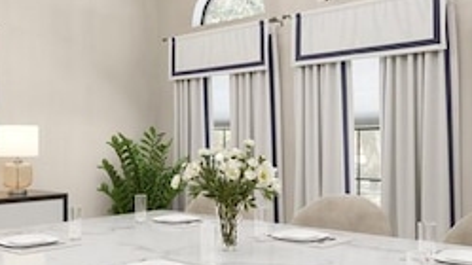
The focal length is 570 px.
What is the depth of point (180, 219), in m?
2.738
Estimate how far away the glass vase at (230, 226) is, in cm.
200.2
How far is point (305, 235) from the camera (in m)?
2.233
